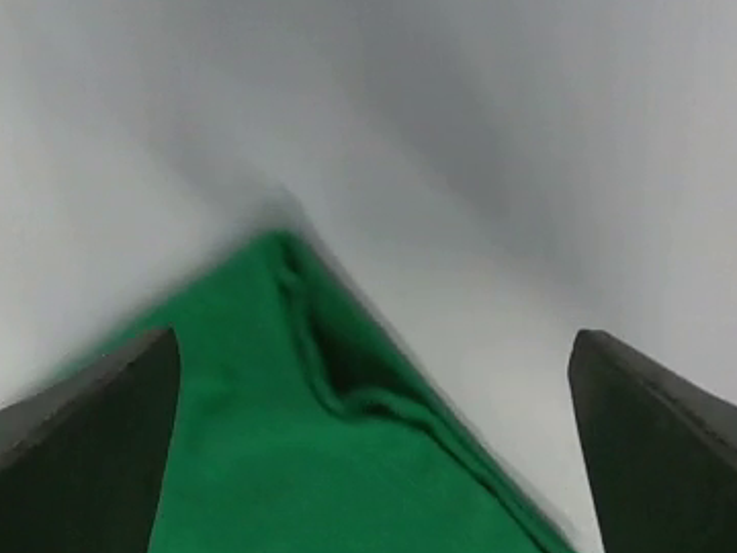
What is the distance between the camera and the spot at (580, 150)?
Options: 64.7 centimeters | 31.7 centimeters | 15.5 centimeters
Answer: 15.5 centimeters
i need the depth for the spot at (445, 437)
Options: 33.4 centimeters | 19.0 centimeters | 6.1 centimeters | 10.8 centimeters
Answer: 19.0 centimeters
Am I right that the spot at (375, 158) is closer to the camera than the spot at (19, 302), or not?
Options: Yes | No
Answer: Yes
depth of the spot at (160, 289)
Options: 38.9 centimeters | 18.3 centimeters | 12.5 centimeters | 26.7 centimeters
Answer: 18.3 centimeters
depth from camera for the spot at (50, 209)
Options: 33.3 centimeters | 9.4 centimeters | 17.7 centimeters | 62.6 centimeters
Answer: 17.7 centimeters
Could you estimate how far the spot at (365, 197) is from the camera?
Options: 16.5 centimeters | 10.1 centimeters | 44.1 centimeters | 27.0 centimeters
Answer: 16.5 centimeters
